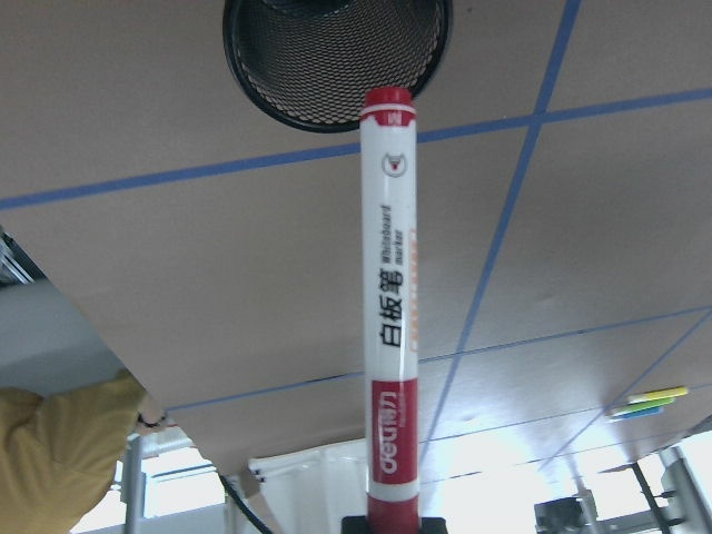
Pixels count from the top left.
Query: Distance from the spot at pixel 58,205 to the spot at pixel 29,104? Use cm. Number only.
Result: 9.0
Query: What distance separates the spot at pixel 673,272 from the camera? Use cm. Number only.
Result: 64.4
Query: Pick the farther one: the spot at pixel 673,187 or the spot at pixel 200,112.
Result: spot at pixel 673,187
Query: How far back from the lens is the spot at pixel 506,87? Use cm. Number only.
Result: 36.8
